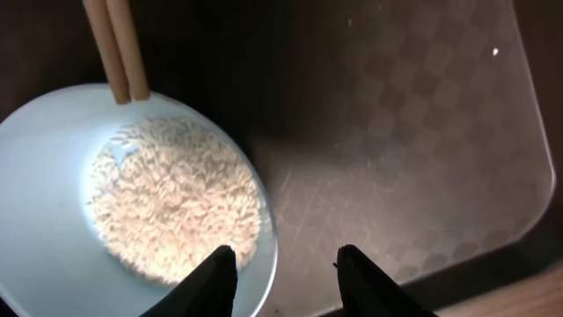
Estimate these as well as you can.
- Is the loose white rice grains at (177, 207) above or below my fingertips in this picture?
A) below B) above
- B)
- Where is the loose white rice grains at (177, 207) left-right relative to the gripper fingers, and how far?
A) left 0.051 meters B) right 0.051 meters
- A)
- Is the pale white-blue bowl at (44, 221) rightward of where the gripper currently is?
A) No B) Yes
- A)
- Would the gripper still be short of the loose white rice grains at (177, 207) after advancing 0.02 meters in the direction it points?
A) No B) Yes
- B)
